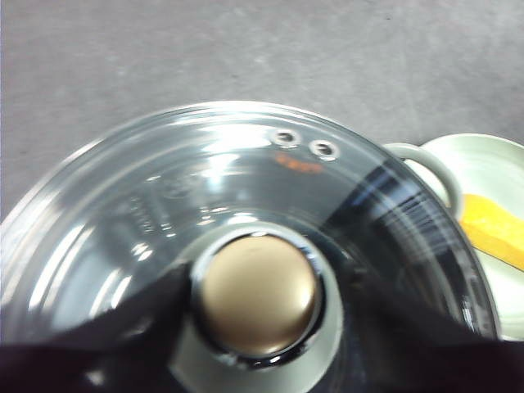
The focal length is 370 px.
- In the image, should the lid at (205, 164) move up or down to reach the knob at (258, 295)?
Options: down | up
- down
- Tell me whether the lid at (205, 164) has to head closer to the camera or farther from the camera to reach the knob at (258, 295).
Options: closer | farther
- closer
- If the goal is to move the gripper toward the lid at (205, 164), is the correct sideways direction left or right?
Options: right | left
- left
